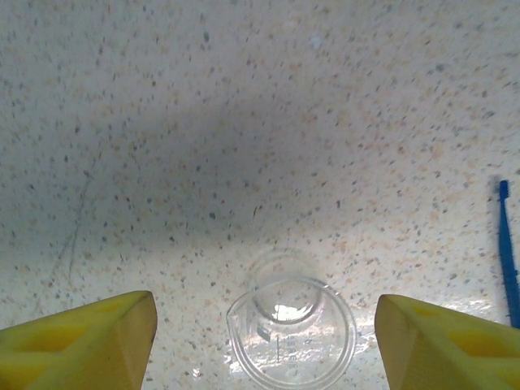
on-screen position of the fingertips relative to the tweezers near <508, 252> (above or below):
Below.
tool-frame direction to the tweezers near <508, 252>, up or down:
Down.
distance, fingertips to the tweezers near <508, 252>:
6.3 in.
